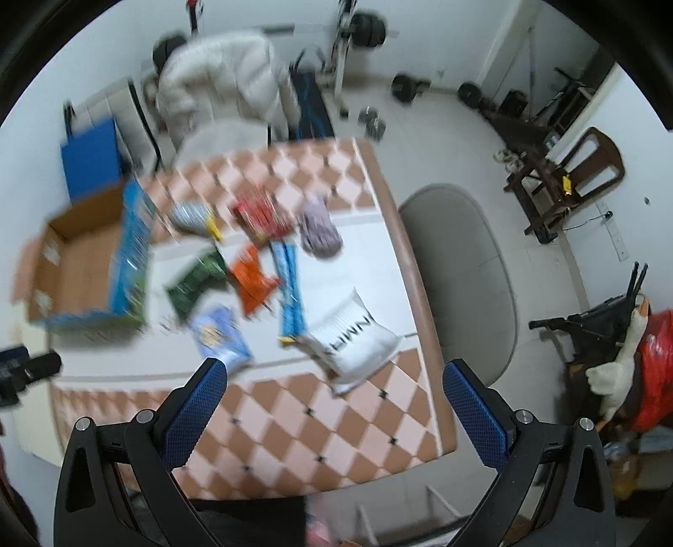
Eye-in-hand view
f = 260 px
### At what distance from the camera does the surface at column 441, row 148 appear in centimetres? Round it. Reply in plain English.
161 cm.

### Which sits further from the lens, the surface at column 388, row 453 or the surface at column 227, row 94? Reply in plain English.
The more distant is the surface at column 227, row 94.

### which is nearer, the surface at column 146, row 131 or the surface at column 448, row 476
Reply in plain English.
It's the surface at column 146, row 131.

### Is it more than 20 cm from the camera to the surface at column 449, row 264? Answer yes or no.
Yes.

